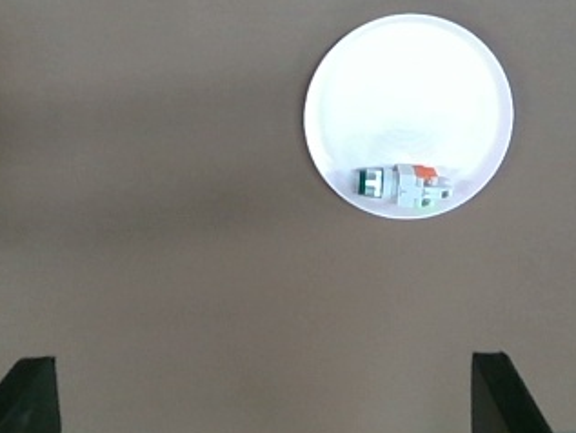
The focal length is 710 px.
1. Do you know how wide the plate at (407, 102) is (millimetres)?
188 millimetres
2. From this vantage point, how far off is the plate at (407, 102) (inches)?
25.0 inches
